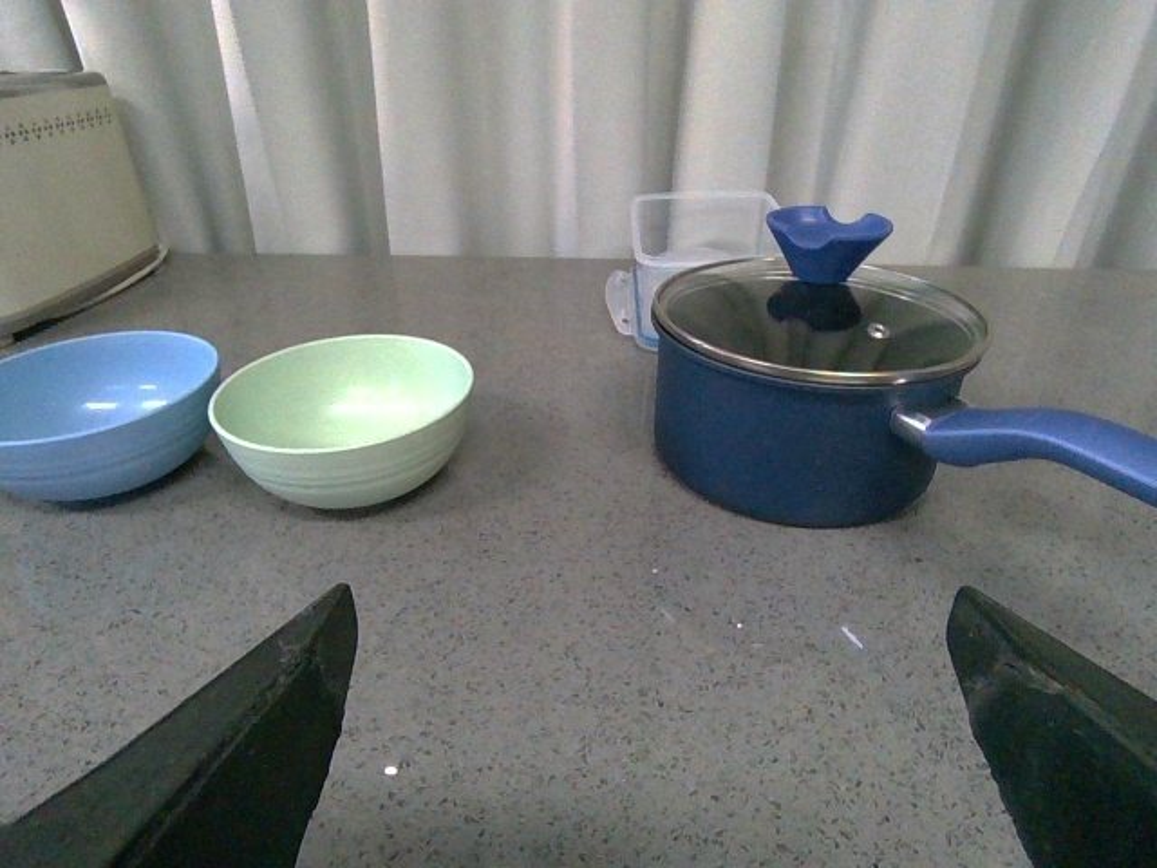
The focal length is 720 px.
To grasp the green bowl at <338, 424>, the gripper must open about 12 cm.
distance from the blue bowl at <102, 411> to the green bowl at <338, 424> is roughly 15 cm
